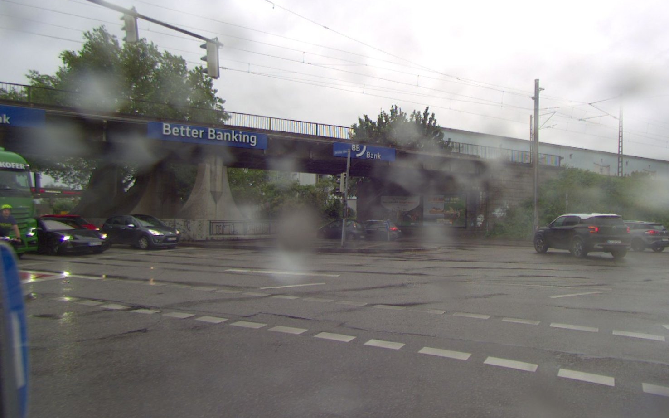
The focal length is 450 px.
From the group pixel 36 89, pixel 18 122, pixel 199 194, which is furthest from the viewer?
pixel 36 89

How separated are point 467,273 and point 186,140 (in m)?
20.2

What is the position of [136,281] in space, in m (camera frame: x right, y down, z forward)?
(-4.49, 1.58, 10.31)

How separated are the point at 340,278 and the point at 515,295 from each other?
414 centimetres

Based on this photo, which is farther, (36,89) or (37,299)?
(36,89)

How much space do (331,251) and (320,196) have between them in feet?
105

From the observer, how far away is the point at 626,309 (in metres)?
7.04

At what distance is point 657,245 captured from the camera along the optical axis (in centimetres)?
2129

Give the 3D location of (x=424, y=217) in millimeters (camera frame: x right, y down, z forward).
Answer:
(7802, 706, 38068)

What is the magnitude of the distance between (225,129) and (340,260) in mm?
14576

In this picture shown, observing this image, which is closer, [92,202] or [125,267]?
[125,267]

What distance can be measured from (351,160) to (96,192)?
18.4m

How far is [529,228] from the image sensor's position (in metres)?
34.6

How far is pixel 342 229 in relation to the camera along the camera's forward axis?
1978 centimetres

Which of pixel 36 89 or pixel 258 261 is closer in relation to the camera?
pixel 258 261

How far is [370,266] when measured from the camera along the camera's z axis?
1292 centimetres

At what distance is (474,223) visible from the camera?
36343 mm

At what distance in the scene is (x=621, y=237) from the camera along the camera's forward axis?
1526 centimetres

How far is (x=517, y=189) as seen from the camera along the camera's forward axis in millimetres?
38353

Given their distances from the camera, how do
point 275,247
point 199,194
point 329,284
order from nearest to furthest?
point 329,284 < point 275,247 < point 199,194

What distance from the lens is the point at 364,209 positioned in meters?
40.8

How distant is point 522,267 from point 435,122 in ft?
152

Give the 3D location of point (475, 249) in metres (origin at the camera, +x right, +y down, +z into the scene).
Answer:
(6.08, 1.66, 18.99)
